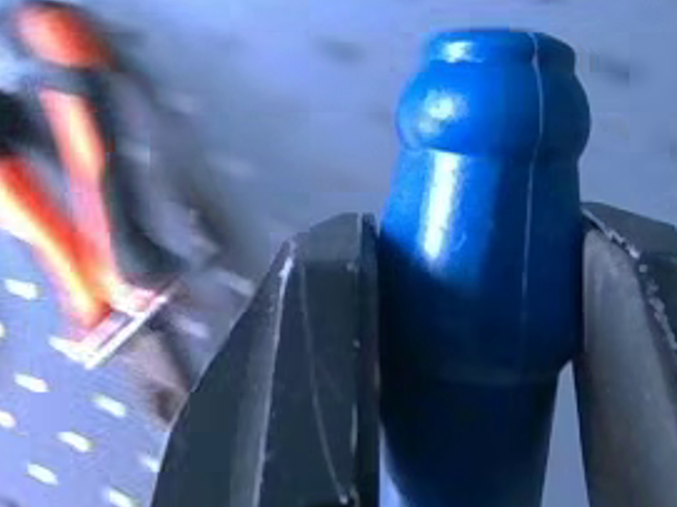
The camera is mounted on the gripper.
Operator: depth from camera for the blue screwdriver handle seen at (470,305)
In cm, please. No need to be exact.
Robot: 9 cm.
Operator: depth from camera for point (545,198)
In cm, please. No need to be exact.
Robot: 9 cm.
Operator: depth from camera for point (68,385)
In cm, please. No need to be exact.
Robot: 37 cm.
Operator: depth from camera for point (643,363)
In cm, please. No need to be exact.
Robot: 8 cm.
Operator: depth from camera for point (433,313)
In cm, please. No need to be exact.
Robot: 10 cm.
